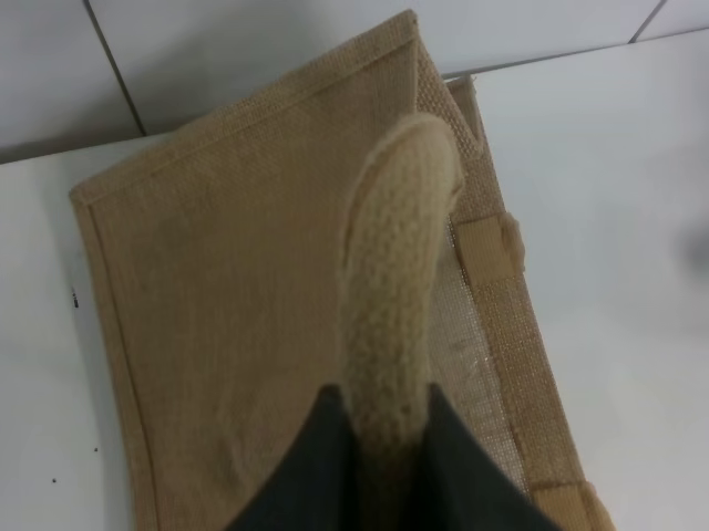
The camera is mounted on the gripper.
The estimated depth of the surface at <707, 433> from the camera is four hundred twenty-six millimetres.
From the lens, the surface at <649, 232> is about four hundred fifty-six millimetres away.
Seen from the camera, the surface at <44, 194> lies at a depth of four hundred thirty-six millimetres.
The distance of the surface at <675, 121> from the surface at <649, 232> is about eighty-six millimetres.
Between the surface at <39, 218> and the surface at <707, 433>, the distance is four hundred forty-two millimetres.
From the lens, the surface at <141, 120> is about four hundred fifty-seven millimetres away.
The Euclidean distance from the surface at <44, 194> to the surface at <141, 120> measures seventy-nine millimetres.
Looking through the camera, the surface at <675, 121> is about four hundred seventy-six millimetres away.
